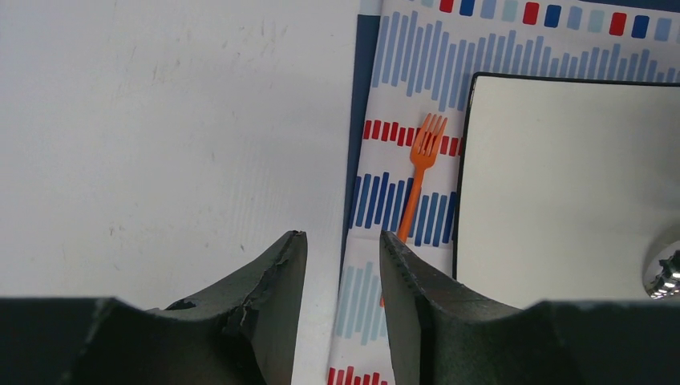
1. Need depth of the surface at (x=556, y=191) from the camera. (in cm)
30.0 cm
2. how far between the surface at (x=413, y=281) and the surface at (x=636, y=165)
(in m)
0.311 m
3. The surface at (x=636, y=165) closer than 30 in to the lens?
yes
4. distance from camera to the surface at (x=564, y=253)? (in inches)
11.9 in
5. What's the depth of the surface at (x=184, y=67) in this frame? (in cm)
33.1 cm
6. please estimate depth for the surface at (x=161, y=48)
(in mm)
331 mm
